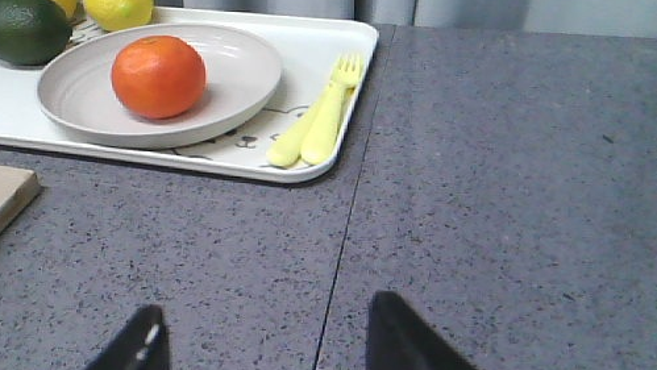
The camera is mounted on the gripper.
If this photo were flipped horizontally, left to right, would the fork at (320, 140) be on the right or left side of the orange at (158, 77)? left
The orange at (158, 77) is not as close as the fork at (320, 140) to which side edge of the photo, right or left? right
